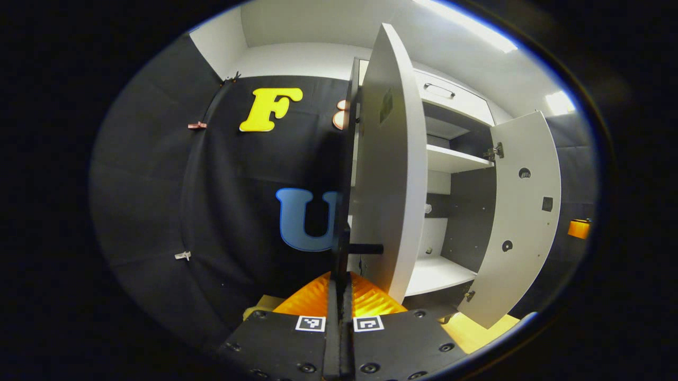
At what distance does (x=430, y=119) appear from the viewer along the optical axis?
486 millimetres

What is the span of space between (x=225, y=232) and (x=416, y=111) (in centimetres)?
86.2

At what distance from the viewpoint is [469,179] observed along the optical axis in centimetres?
54.4

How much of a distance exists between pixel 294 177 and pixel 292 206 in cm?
14.4

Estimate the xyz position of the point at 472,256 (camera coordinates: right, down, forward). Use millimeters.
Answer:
(516, 275, 454)

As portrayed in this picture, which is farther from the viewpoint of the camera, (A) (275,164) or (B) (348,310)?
(A) (275,164)

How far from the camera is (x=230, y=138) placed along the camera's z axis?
26.00 inches

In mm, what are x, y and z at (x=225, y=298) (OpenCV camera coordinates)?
(-663, 708, 643)

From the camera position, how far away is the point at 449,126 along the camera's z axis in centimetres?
50.7

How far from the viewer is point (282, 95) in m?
0.71

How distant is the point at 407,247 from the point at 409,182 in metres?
0.05

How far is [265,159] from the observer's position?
69.4 cm

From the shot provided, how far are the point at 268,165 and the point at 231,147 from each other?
22.5cm

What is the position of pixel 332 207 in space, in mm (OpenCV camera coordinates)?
(-21, 72, 737)

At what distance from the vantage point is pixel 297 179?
2.350ft

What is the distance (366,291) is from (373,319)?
37 mm

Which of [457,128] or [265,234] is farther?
[265,234]

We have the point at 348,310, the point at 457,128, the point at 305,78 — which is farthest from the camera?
the point at 305,78

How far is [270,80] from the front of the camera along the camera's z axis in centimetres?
70.3

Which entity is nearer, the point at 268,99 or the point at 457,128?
the point at 457,128

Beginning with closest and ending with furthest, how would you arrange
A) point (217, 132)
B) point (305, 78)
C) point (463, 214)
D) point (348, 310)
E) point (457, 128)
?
point (348, 310)
point (457, 128)
point (463, 214)
point (217, 132)
point (305, 78)

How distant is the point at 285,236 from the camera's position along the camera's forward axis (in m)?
0.71

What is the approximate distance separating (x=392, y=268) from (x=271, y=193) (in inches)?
26.67
